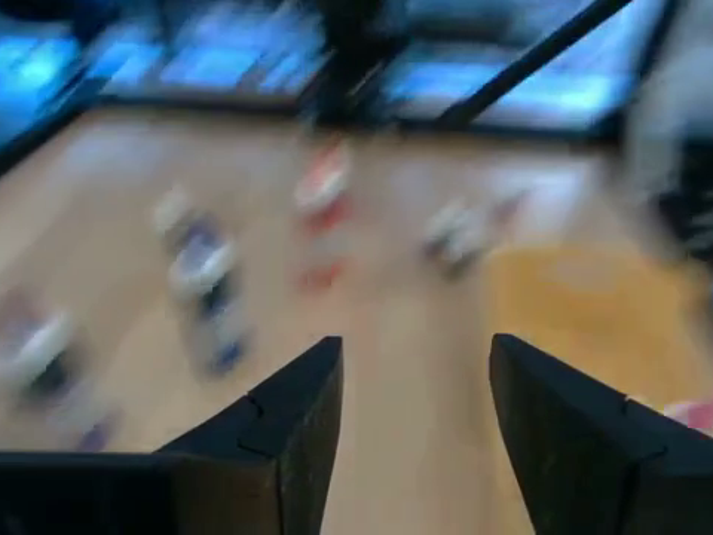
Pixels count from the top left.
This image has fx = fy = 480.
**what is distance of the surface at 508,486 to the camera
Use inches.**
11.7 in

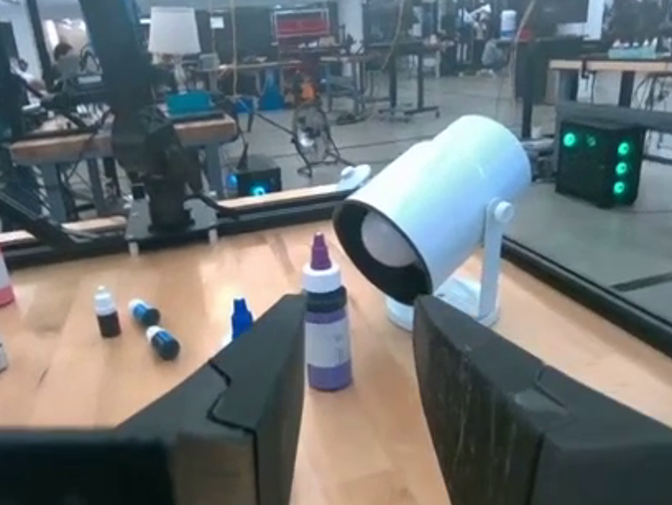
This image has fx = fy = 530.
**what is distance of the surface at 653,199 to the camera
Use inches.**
116.0 in

